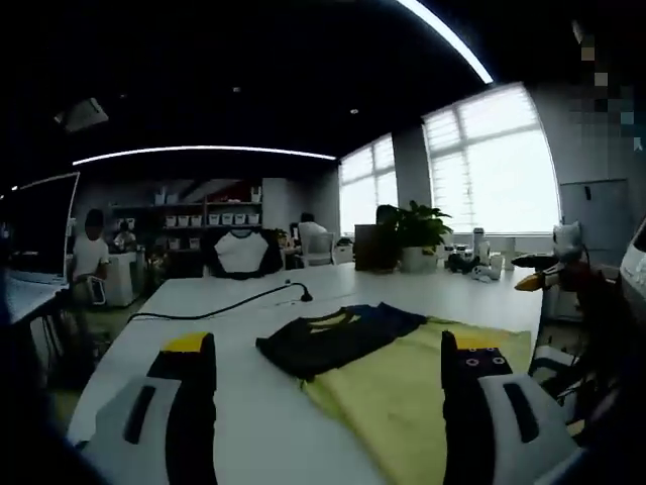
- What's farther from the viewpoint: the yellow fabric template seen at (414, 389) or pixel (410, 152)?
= pixel (410, 152)
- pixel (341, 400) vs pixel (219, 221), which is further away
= pixel (219, 221)
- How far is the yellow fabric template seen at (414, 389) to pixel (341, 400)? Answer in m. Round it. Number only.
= 0.1
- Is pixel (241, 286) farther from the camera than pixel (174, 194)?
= No
